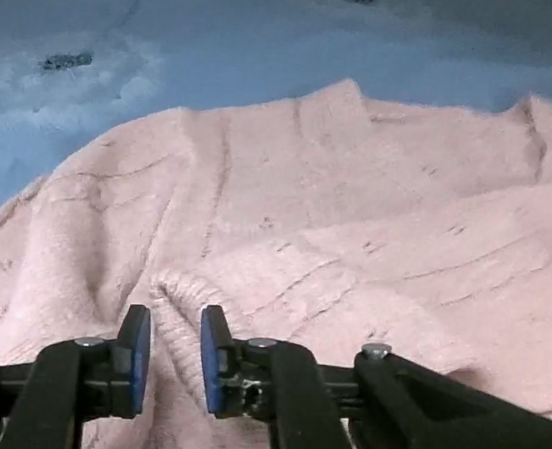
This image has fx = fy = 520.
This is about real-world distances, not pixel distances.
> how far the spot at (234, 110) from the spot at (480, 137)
17.1 centimeters
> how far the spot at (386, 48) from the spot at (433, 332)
33.0 centimeters
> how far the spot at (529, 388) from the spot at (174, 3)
48.1 centimeters
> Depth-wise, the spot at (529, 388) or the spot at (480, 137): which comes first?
The spot at (529, 388)
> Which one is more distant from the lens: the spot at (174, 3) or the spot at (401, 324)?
The spot at (174, 3)
